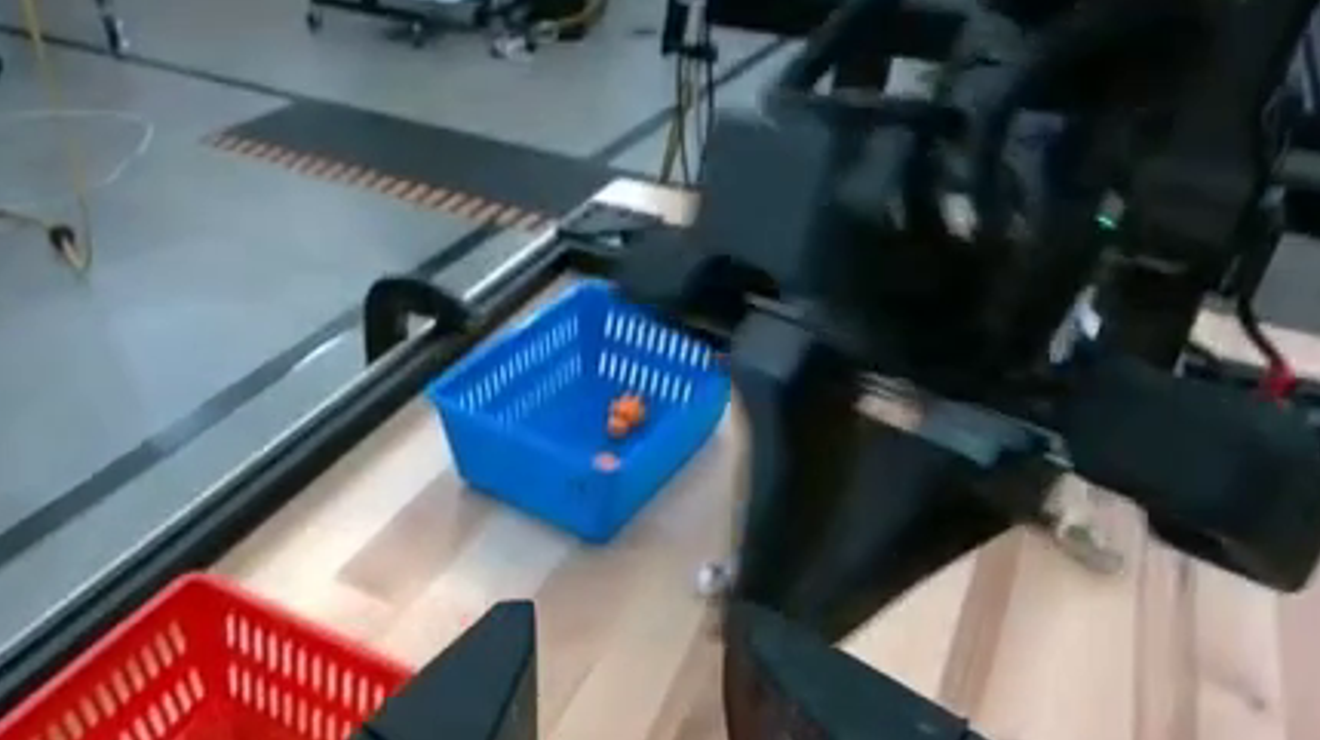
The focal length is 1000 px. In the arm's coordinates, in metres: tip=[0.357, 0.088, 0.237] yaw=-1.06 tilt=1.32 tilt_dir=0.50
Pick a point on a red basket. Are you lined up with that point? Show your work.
Red basket: at (216, 695)
Going straight down, the gripper lands: below the picture
Error right in the picture ~ -0.131 m
Error up in the picture ~ 0.197 m
Picture right, in the arm's axes = (cos(yaw), sin(yaw)) = (cos(-1.06), sin(-1.06)) = (0.489, -0.872)
Picture up, in the arm's axes = (-sin(yaw), cos(yaw)) = (0.872, 0.489)
Move = error right * picture right + error up * picture up = -0.131 * (0.489, -0.872) + 0.197 * (0.872, 0.489) = (0.108, 0.211) m
Target = tip + move = (0.357, 0.088) + (0.108, 0.211) = (0.465, 0.299) m
Length of the move = sqrt(0.108**2 + 0.211**2) = 0.237 m
Lined up (within 0.02 m)? 0.237 >= 0.02, so no
